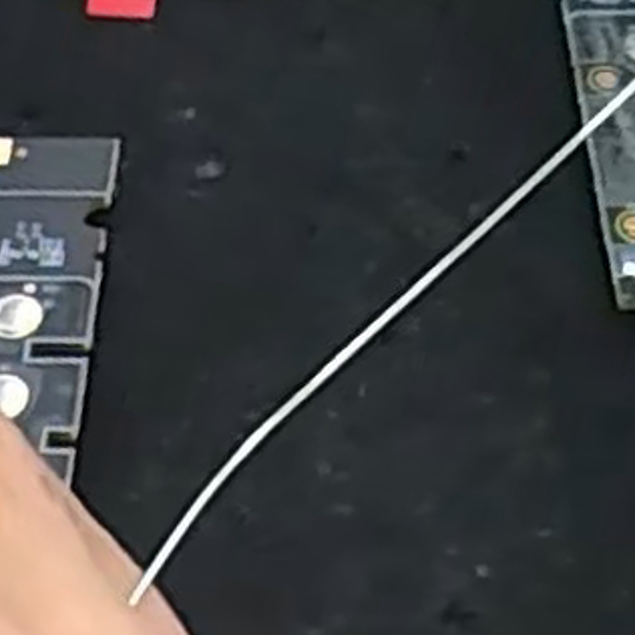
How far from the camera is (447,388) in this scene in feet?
0.540

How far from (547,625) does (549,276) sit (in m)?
0.045

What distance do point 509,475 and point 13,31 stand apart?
9.3cm

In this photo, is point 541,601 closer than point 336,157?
Yes

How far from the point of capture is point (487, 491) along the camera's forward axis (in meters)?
0.156

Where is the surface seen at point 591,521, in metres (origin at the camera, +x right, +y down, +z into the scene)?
(0.031, 0.023, 0.153)

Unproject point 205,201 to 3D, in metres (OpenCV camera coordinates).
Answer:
(-0.014, -0.015, 0.182)

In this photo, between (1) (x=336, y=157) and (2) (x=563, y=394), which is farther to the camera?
(1) (x=336, y=157)

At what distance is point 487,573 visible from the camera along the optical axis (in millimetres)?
150

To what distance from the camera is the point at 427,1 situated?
202 mm

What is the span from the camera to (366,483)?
15.8 centimetres

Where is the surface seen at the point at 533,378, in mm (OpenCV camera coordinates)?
(26, 7, 164)

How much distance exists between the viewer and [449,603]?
0.488 ft

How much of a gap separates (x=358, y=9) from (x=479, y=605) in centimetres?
9.3

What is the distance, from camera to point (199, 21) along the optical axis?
20.0cm

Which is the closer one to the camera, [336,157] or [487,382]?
[487,382]

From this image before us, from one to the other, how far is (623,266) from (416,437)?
3.4cm

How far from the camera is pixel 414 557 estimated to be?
0.500 feet

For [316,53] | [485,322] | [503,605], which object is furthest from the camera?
[316,53]

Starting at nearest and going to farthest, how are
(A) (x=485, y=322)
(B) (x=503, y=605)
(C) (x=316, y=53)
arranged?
1. (B) (x=503, y=605)
2. (A) (x=485, y=322)
3. (C) (x=316, y=53)

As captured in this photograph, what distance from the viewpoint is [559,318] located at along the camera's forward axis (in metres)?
0.167
